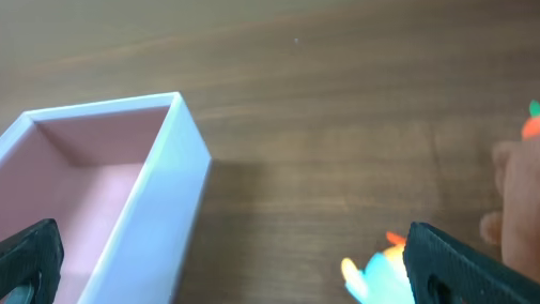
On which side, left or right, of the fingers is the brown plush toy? I'm going with right.
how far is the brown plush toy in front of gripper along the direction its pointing 6.8 centimetres or so.
